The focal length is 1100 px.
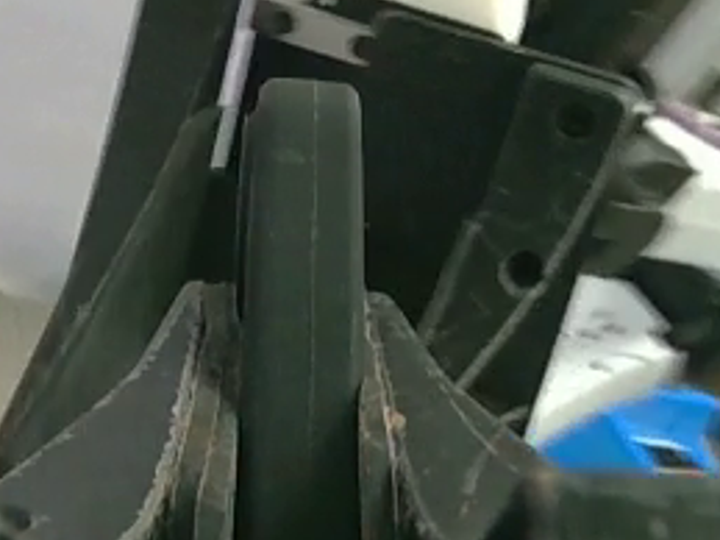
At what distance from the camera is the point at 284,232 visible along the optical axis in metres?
0.11

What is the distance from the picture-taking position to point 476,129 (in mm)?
239

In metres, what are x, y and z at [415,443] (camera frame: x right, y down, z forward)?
(0.004, 0.014, 0.092)

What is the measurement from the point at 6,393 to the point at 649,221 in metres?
0.45

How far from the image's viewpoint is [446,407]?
10.0 centimetres

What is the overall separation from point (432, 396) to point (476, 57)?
148 millimetres

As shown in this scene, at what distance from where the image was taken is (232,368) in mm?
110

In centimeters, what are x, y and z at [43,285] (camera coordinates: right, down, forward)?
(-24.0, 1.1, 82.0)

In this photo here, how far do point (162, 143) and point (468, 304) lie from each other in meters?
0.07

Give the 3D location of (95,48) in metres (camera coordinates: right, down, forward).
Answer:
(-0.175, -0.146, 0.706)

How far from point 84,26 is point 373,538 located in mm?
662

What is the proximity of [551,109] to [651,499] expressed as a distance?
197 millimetres

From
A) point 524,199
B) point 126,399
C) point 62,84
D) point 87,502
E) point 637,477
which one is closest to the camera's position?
point 637,477

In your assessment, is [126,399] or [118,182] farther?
[118,182]

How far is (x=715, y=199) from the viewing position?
477 millimetres

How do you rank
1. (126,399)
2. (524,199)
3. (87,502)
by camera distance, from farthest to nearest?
(524,199) > (126,399) > (87,502)

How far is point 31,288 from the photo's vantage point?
2.687 ft

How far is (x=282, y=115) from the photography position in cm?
11.9

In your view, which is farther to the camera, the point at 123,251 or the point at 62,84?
the point at 62,84

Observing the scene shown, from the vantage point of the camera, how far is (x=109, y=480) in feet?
0.27

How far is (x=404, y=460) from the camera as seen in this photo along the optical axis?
8.7 centimetres

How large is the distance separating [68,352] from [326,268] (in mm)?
124
